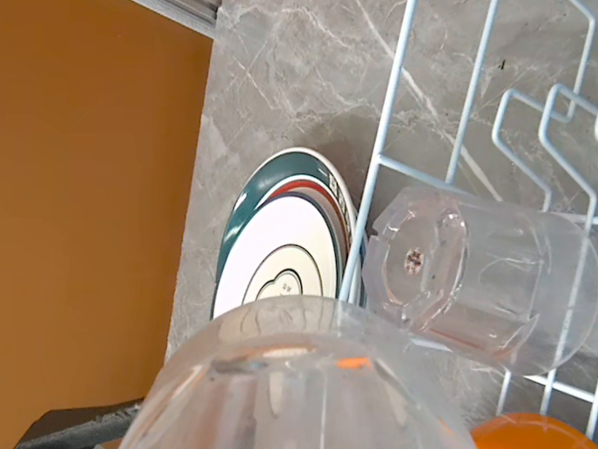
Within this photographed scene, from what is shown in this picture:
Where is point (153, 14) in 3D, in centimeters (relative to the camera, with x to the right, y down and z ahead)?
(-19.2, -25.4, 79.8)

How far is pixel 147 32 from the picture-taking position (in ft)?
2.593

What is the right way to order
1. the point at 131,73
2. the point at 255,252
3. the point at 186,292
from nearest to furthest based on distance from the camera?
the point at 255,252 < the point at 186,292 < the point at 131,73

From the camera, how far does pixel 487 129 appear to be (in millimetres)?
401

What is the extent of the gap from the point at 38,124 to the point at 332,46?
0.367m

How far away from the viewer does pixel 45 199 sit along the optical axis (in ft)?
2.303

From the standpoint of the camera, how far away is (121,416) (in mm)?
194

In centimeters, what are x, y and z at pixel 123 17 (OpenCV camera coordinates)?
(-22.5, -24.4, 77.4)

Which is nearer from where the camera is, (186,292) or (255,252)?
(255,252)

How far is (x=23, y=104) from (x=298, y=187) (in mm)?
391

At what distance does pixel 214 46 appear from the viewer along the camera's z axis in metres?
0.775

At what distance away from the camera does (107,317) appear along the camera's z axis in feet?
2.407

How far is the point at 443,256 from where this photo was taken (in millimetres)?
260

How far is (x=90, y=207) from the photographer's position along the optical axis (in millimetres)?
732

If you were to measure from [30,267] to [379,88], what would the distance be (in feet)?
1.487

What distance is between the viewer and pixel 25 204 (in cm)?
68.9

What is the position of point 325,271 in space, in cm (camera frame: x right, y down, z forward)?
(1.9, 3.6, 45.2)

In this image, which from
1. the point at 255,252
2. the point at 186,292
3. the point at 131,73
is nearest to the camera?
the point at 255,252

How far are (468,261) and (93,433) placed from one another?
167 millimetres

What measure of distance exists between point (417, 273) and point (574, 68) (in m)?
0.177

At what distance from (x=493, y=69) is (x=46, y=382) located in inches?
23.05

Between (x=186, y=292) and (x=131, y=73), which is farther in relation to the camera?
(x=131, y=73)
